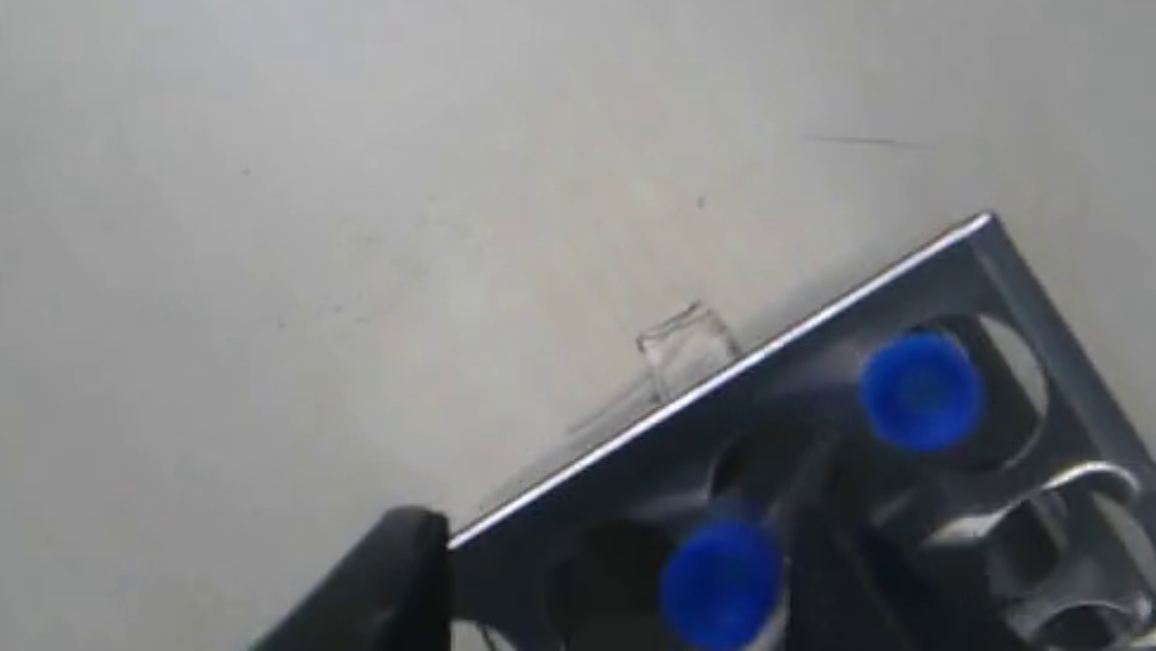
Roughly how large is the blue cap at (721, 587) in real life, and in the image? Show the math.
Actual size ≈ 1.4 cm
Endpoints: (678, 631), (770, 538)
Apparent size = √((770 - 678)² + (631 - 538)²) = 131 px
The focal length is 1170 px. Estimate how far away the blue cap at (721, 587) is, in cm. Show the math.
Distance = focal length · actual size / apparent size = 1170 · 1.4 / 131 = 12.5 cm
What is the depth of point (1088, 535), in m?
0.149
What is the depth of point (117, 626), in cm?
24.5
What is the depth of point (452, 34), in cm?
24.9
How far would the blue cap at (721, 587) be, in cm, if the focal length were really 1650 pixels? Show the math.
Distance = focal length · actual size / apparent size = 1650 · 1.4 / 131 = 17.6 cm
